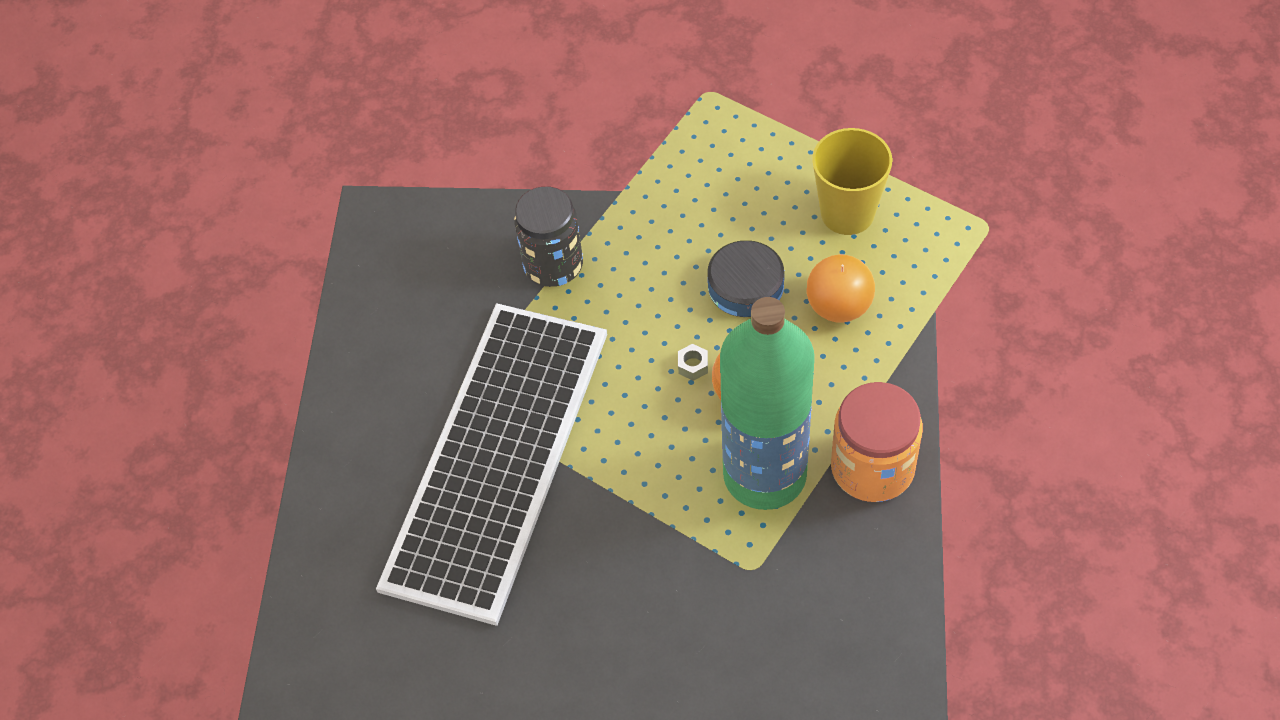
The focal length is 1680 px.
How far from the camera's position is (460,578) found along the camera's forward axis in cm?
169.6

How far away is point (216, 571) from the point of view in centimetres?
271.0

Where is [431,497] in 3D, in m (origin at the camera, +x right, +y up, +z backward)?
(-0.217, -0.143, -1.746)

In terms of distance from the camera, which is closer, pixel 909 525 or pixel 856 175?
pixel 909 525

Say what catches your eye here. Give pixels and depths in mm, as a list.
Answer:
- jar [876, 442]: 1647 mm
- keyboard [493, 465]: 1761 mm

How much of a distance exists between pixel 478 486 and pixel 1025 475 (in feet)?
4.115

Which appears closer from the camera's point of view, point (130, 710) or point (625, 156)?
point (130, 710)

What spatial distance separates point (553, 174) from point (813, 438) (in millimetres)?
1423

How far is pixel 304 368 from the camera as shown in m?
2.902

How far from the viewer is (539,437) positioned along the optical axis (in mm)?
1779

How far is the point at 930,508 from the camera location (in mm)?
1727

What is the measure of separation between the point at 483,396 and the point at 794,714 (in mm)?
476

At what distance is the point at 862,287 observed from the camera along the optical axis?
1.801 m

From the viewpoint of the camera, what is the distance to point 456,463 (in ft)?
5.791

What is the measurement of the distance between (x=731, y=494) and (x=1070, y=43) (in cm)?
177.1

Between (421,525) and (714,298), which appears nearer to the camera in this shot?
(421,525)

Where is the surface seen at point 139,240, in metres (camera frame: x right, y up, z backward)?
(-0.914, 0.218, -3.064)

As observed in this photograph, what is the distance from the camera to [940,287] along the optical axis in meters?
1.866
